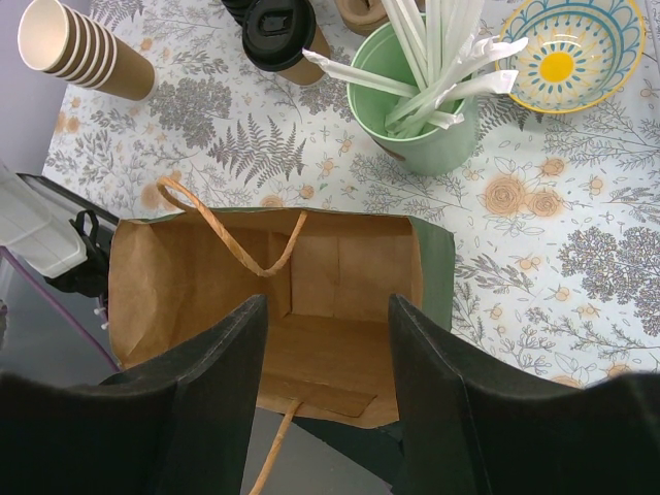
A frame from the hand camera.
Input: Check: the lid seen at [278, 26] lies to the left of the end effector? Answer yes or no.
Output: yes
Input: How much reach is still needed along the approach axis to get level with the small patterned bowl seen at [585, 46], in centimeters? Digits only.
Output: 33.9
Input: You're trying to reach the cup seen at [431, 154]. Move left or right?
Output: right
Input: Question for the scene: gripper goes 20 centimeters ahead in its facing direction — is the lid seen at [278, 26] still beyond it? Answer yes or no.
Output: yes
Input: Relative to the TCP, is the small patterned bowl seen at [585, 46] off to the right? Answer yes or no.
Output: yes
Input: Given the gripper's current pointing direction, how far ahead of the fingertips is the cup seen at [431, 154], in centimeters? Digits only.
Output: 22.5
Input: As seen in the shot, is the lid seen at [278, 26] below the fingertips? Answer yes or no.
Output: no
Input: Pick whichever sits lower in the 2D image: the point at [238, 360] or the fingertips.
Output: the point at [238, 360]
